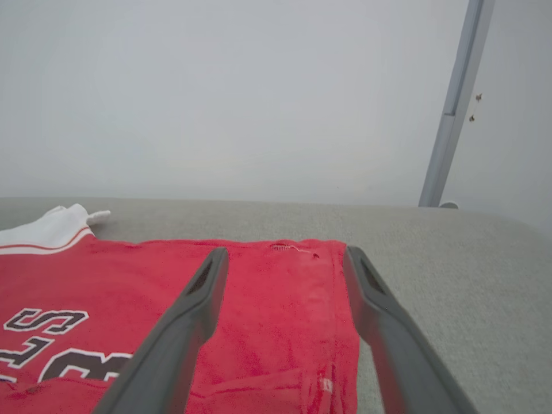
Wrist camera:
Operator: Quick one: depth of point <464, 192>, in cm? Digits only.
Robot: 58.0
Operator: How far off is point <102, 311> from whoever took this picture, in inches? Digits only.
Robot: 9.7
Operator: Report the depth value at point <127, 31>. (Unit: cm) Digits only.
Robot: 46.5
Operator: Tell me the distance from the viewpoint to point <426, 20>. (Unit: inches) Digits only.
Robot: 16.8
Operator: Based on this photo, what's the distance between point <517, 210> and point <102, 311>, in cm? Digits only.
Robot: 76.0
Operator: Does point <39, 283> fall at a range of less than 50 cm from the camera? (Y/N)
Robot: Y
